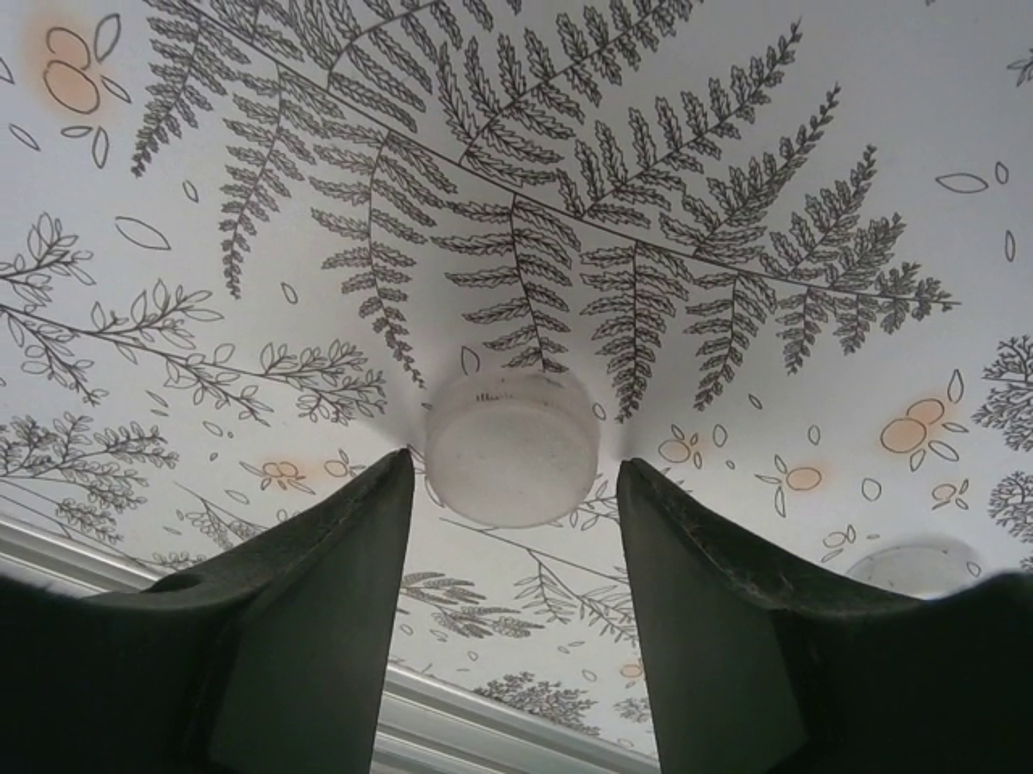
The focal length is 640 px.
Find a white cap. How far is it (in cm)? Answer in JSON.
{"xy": [512, 449], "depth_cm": 14.1}
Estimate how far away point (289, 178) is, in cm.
11.7
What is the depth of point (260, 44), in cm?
10.4
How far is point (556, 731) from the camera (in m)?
0.240
